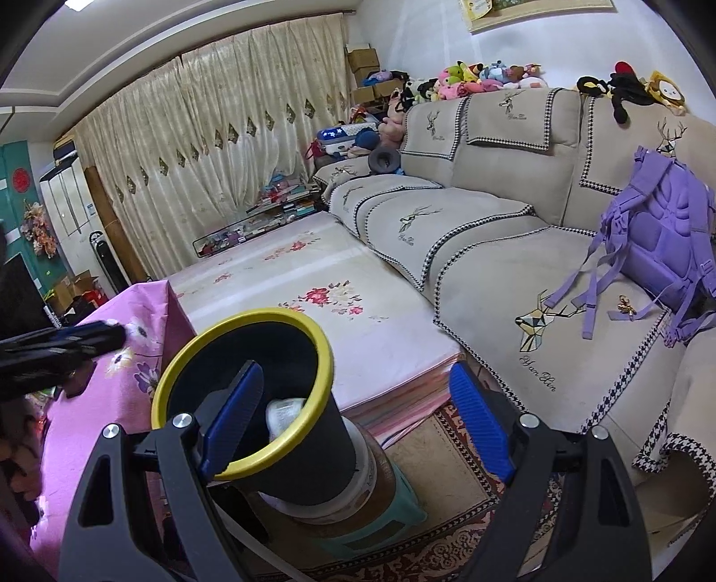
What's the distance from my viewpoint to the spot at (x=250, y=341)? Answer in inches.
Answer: 14.1 in
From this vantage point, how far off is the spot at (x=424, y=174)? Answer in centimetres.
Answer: 163.0 cm
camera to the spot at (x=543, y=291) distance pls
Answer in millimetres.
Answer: 518 mm
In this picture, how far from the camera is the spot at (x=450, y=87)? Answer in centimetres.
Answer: 129.0 cm
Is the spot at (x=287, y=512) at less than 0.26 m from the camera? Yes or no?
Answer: No
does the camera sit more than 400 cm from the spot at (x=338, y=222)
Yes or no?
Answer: No
